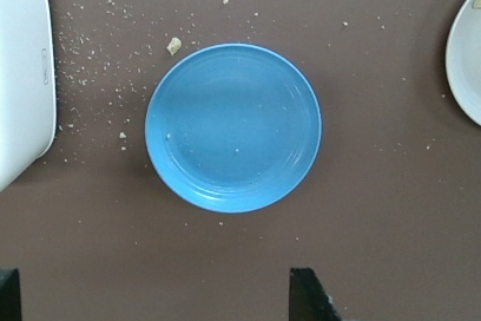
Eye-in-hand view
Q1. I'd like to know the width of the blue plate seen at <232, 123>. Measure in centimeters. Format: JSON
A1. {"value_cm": 19.8}

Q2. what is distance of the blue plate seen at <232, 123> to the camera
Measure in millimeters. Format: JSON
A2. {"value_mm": 533}

